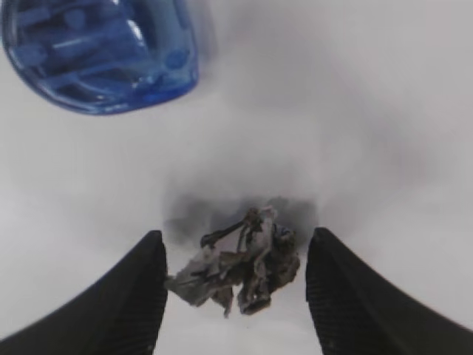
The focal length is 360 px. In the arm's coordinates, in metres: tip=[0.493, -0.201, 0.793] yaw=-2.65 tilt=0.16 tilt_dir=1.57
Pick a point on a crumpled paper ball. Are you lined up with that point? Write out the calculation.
Crumpled paper ball: at (236, 274)
Spot straight below the gripper: (235, 239)
Gap right in the picture ≈ 0.001 m
Gap up in the picture ≈ 0.000 m
Picture right, in the arm's axes = (cos(yaw), sin(yaw)) = (cos(-2.65), sin(-2.65)) = (-0.882, -0.472)
Picture up, in the arm's axes = (-sin(yaw), cos(yaw)) = (0.472, -0.882)
Move = gap right · picture right + gap up · picture up = 0.001 · (-0.882, -0.472) + 0.000 · (0.472, -0.882) = (-0.001, 0.000) m
Goal = tip + move = (0.493, -0.201) + (-0.001, 0.000) = (0.492, -0.201) m
Distance to move = √((-0.001)² + 0.000²) = 0.001 m
Lined up (within 0.02 m)? 0.001 < 0.02, so yes
